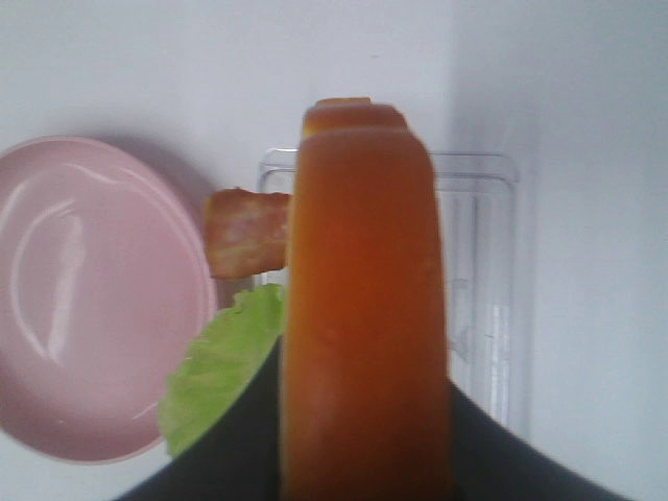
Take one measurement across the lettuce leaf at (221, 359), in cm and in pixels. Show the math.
True span ≈ 9.2 cm
Endpoints: (166, 441), (273, 284)
Span in pixels = √((273 - 166)² + (441 - 284)²) = 190 px
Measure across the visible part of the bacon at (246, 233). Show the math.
True span ≈ 4.2 cm
Endpoints: (246, 191), (246, 276)
Span in pixels = 276 - 191 = 85 px
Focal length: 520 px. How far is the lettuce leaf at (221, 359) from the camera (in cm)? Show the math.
Distance from the camera = focal length × true span / span in pixels = 520 × 9.2 / 190 = 25.2 cm
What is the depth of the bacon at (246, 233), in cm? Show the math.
Distance from the camera = focal length × true span / span in pixels = 520 × 4.2 / 85 = 25.7 cm
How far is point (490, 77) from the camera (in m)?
0.297
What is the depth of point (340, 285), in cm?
6.4
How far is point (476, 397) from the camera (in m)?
0.307
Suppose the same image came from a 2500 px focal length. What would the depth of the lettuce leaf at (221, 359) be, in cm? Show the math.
Distance from the camera = focal length × true span / span in pixels = 2500 × 9.2 / 190 = 121.1 cm
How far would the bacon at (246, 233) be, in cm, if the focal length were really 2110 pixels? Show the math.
Distance from the camera = focal length × true span / span in pixels = 2110 × 4.2 / 85 = 104.3 cm
